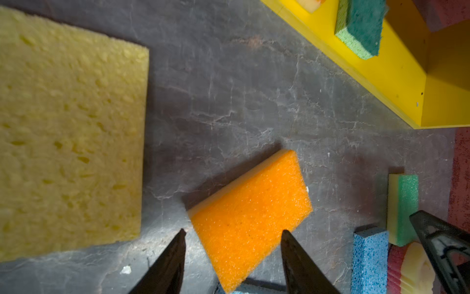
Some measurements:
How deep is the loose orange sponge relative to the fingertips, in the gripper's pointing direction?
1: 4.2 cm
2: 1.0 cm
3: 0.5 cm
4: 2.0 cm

1

